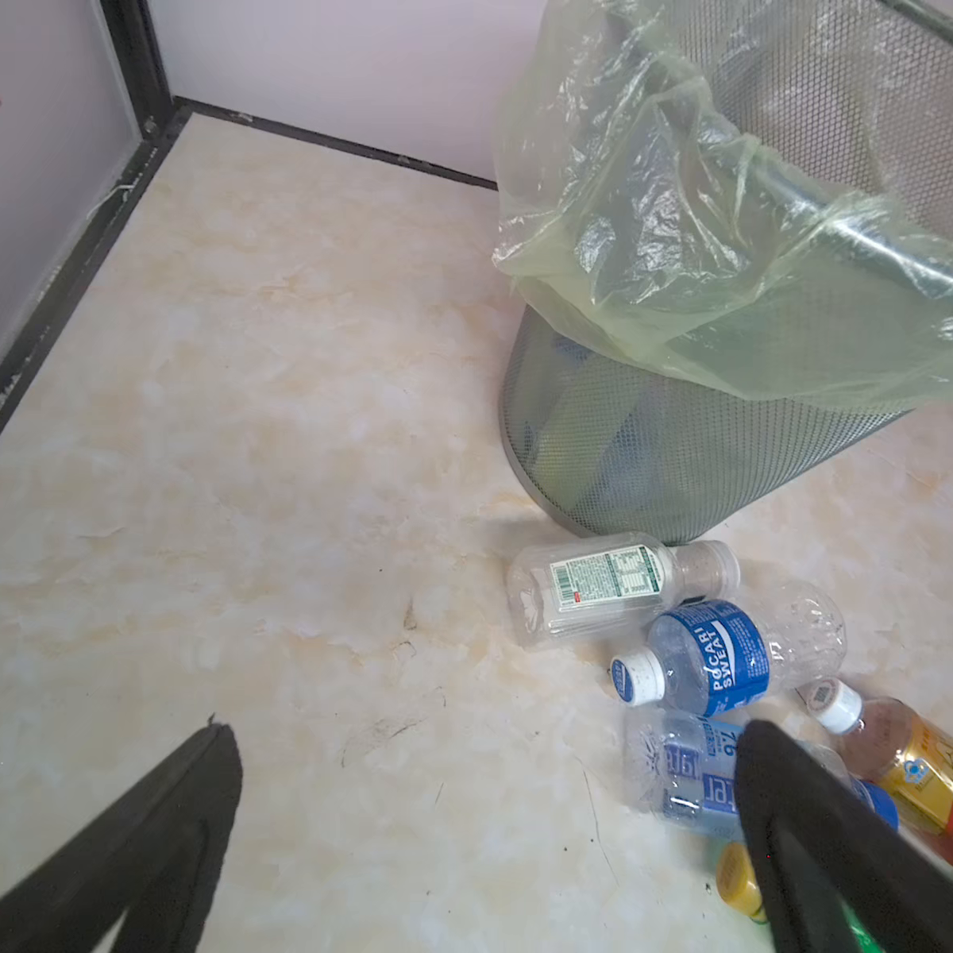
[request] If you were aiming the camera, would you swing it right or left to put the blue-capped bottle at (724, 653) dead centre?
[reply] right
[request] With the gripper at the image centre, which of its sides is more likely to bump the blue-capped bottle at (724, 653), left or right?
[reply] right
